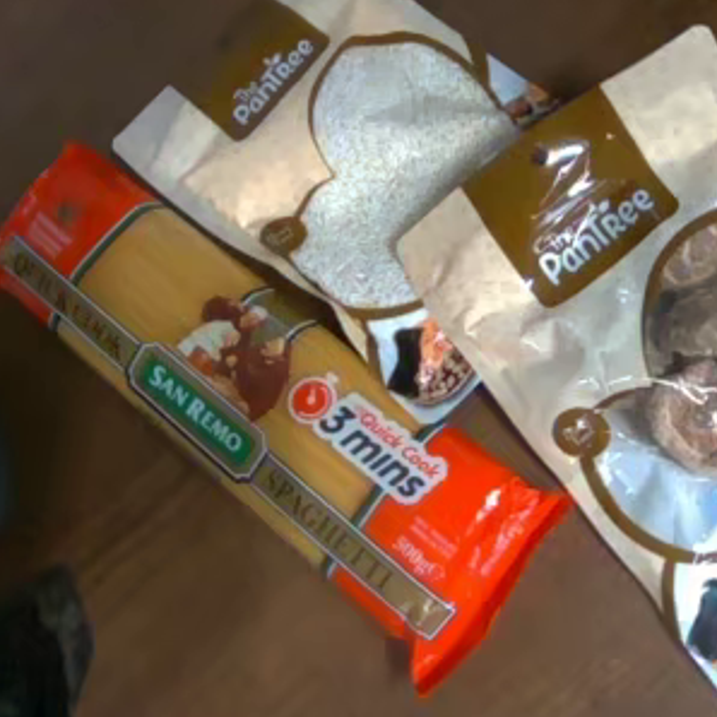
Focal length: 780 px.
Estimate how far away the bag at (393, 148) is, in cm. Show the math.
Actual size ~ 14.1 cm
Opposite edges: (284, 274), (477, 53)
Size in pixels = sqrt((477 - 284)**2 + (274 - 53)**2) = 293 px
Depth = focal length * actual size / size in pixels = 780 * 14.1 / 293 = 37.5 cm
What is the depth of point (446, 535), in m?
0.31
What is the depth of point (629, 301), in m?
0.31
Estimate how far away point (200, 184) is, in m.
0.39
